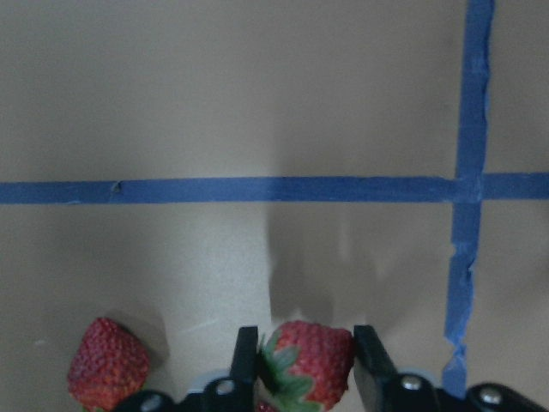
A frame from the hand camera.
Estimate how far from the lens the point at (32, 324) is. Report lengths in metres.
=> Approx. 0.188 m
Camera-to-point at (414, 23) range in metres?
=> Approx. 0.136 m
what is distance of the point at (187, 104) to the camera
Report lengths in metres.
=> Approx. 0.153 m
